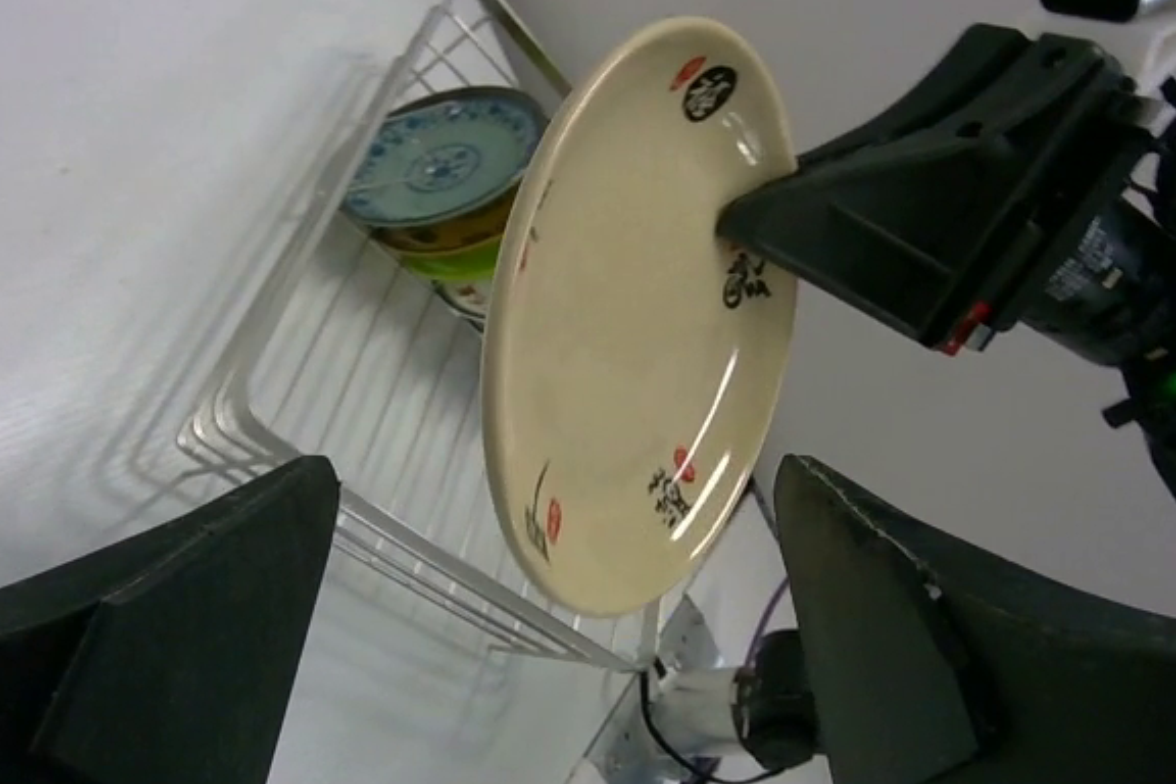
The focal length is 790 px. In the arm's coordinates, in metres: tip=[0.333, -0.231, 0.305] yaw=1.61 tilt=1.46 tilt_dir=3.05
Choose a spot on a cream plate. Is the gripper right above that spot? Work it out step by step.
Cream plate: pixel (638, 333)
Going straight down, the gripper lands at: (487, 493)
Offset right in the picture ≈ 0.045 m
Offset up in the picture ≈ 0.057 m
Picture right, in the arm's axes = (cos(yaw), sin(yaw)) = (cos(1.61), sin(1.61)) = (-0.039, 0.999)
Picture up, in the arm's axes = (-sin(yaw), cos(yaw)) = (-0.999, -0.039)
Move = offset right × picture right + offset up × picture up = 0.045 × (-0.039, 0.999) + 0.057 × (-0.999, -0.039) = (-0.059, 0.043) m
Goal = tip + move = (0.333, -0.231) + (-0.059, 0.043) = (0.274, -0.188) m
Distance to move = √((-0.059)² + 0.043²) = 0.073 m
Lined up (within 0.02 m)? 0.073 ≥ 0.02, so no
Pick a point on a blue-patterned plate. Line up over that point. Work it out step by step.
Blue-patterned plate: pixel (450, 150)
Going straight down, the gripper lands at: (487, 493)
Offset right in the picture ≈ 0.132 m, ignoring height (the point only appears left of the landing spot because of the viewpoint)
Offset up in the picture ≈ 0.338 m
Picture right, in the arm's axes = (cos(yaw), sin(yaw)) = (cos(1.61), sin(1.61)) = (-0.039, 0.999)
Picture up, in the arm's axes = (-sin(yaw), cos(yaw)) = (-0.999, -0.039)
Move = offset right × picture right + offset up × picture up = 0.132 × (-0.039, 0.999) + 0.338 × (-0.999, -0.039) = (-0.343, 0.119) m
Goal = tip + move = (0.333, -0.231) + (-0.343, 0.119) = (-0.010, -0.112) m
Distance to move = √((-0.343)² + 0.119²) = 0.363 m
Already lined up (within 0.02 m)? 0.363 ≥ 0.02, so no
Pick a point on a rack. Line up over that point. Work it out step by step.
Rack: pixel (346, 364)
Going straight down, the gripper lands at: (487, 493)
Offset right in the picture ≈ 0.128 m, ignoring height (the point only appears left of the landing spot because of the viewpoint)
Offset up in the picture ≈ 0.197 m
Picture right, in the arm's axes = (cos(yaw), sin(yaw)) = (cos(1.61), sin(1.61)) = (-0.039, 0.999)
Picture up, in the arm's axes = (-sin(yaw), cos(yaw)) = (-0.999, -0.039)
Move = offset right × picture right + offset up × picture up = 0.128 × (-0.039, 0.999) + 0.197 × (-0.999, -0.039) = (-0.202, 0.120) m
Goal = tip + move = (0.333, -0.231) + (-0.202, 0.120) = (0.131, -0.111) m
Distance to move = √((-0.202)² + 0.120²) = 0.235 m
Already lined up (within 0.02 m)? 0.235 ≥ 0.02, so no
